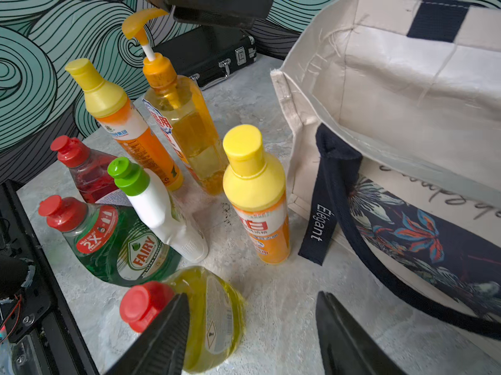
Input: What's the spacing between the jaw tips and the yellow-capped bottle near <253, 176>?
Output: Around 82 mm, I'd say.
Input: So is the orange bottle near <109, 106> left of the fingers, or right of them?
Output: Left, judging by the image.
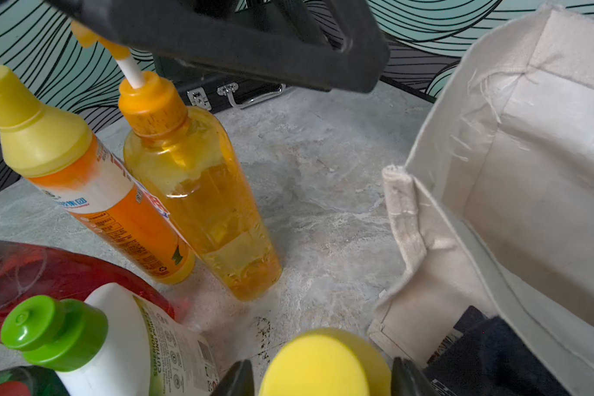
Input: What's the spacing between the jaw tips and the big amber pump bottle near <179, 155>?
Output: Around 157 mm, I'd say.
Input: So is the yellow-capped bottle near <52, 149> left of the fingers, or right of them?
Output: Left, judging by the image.
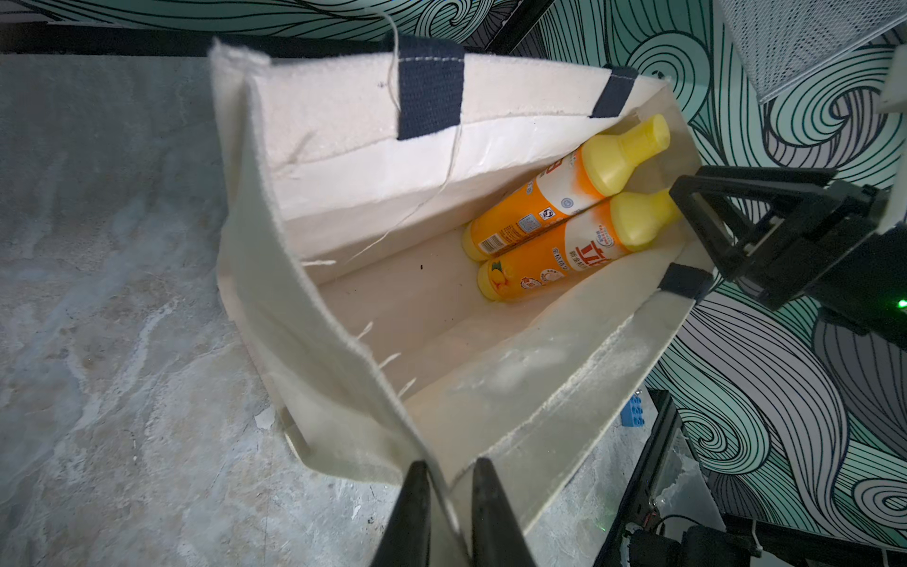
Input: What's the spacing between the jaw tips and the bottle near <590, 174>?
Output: Around 263 mm, I'd say.
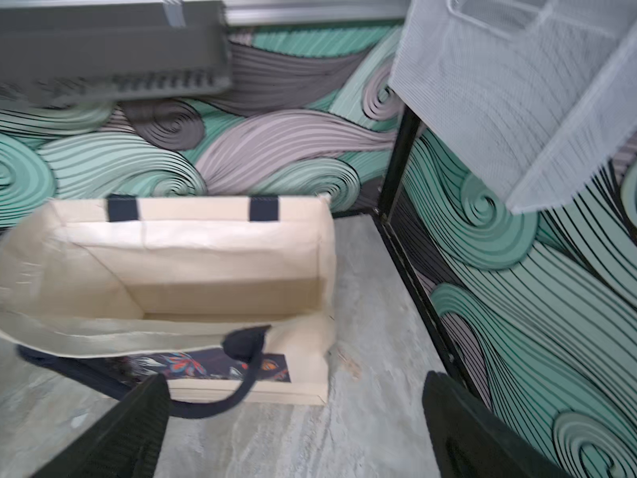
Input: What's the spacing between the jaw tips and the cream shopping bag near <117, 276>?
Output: Around 384 mm, I'd say.
